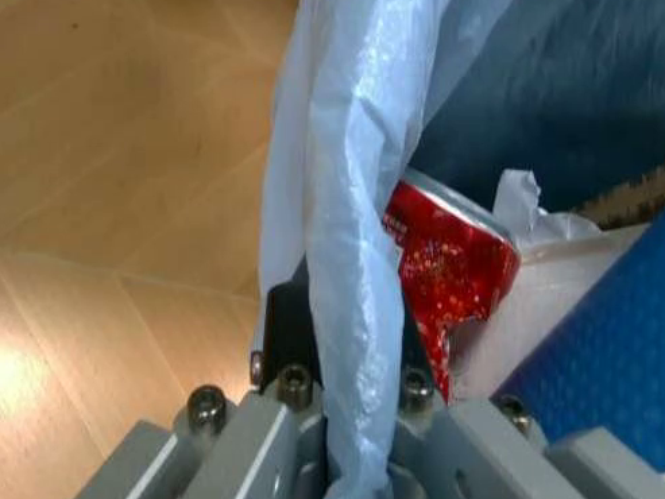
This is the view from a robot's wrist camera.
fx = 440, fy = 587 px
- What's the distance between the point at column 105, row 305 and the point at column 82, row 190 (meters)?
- 0.158 m.
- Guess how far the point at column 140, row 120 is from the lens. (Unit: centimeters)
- 79.6 cm.
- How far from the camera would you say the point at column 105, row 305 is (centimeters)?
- 69.9 cm.
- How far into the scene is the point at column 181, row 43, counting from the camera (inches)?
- 34.1 in.
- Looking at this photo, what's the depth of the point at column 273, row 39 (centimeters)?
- 94.8 cm.
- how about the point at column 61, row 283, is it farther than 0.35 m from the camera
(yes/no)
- Yes.
